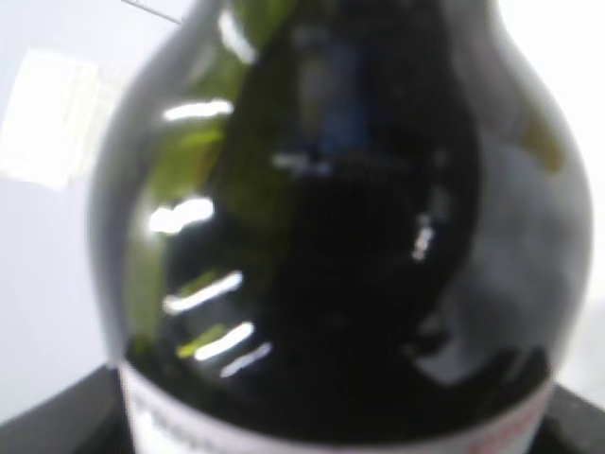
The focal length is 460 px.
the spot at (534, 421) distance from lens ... 7.0 cm
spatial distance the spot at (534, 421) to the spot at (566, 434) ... 0.5 cm
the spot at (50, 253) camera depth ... 30.3 cm
